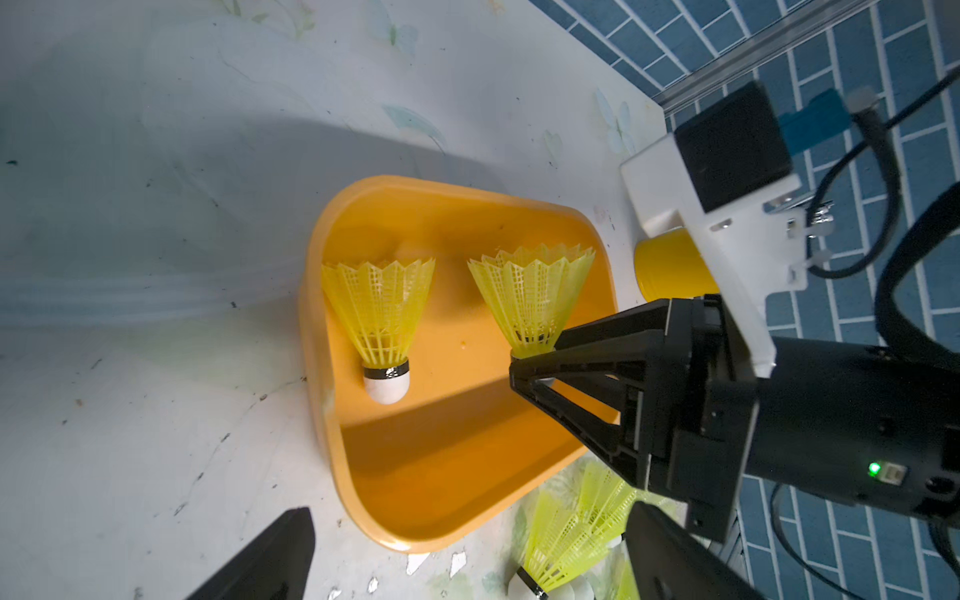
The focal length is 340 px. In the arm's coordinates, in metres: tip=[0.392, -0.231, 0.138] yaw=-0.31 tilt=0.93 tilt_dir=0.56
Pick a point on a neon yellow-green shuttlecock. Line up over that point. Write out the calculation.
Neon yellow-green shuttlecock: at (561, 551)
Spot straight below the gripper: (323, 452)
Offset right in the picture ≈ 0.185 m
Offset up in the picture ≈ -0.088 m
Picture right, in the arm's axes = (cos(yaw), sin(yaw)) = (cos(-0.31), sin(-0.31)) = (0.952, -0.305)
Picture up, in the arm's axes = (-sin(yaw), cos(yaw)) = (0.305, 0.952)
Move = offset right × picture right + offset up × picture up = 0.185 × (0.952, -0.305) + (-0.088) × (0.305, 0.952) = (0.149, -0.140) m
New position = tip + move = (0.392, -0.231) + (0.149, -0.140) = (0.541, -0.371) m
Length of the move = √(0.149² + (-0.140)²) = 0.204 m
Lined up to begin with (within 0.02 m)? 0.204 ≥ 0.02, so no
